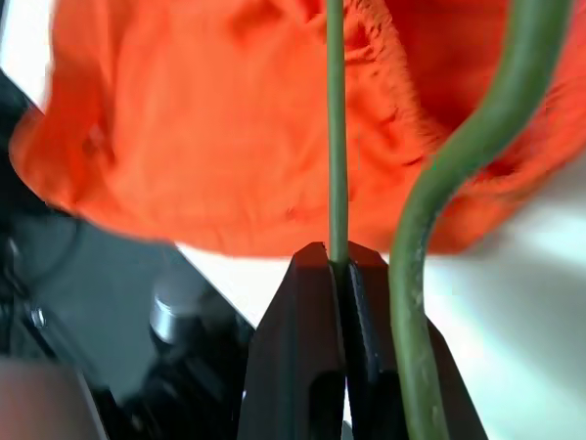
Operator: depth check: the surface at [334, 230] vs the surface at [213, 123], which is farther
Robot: The surface at [213, 123]
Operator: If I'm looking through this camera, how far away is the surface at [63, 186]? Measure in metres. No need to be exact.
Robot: 0.27 metres
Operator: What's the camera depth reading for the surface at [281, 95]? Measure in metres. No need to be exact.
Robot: 0.18 metres
